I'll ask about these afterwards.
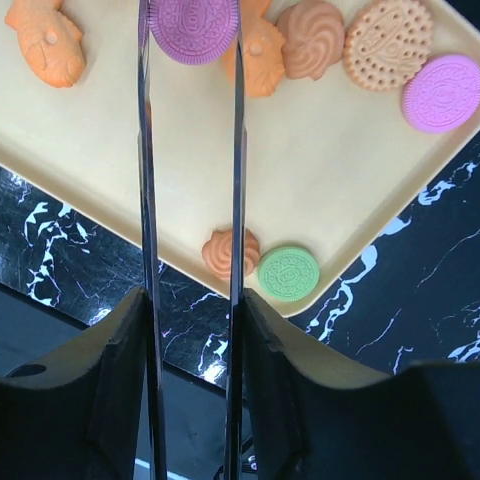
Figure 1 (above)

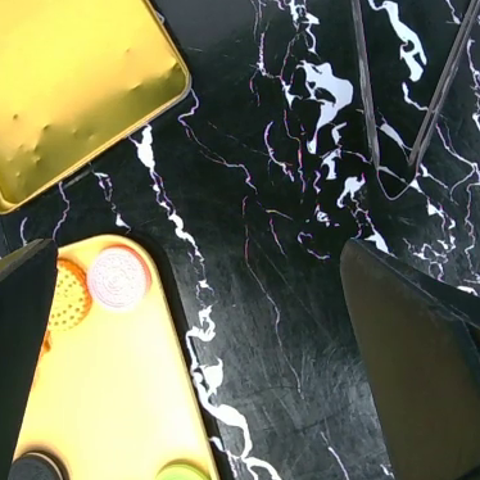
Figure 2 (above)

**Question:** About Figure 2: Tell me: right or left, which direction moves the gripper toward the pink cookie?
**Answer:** Left

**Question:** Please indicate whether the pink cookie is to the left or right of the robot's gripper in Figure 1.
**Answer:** Right

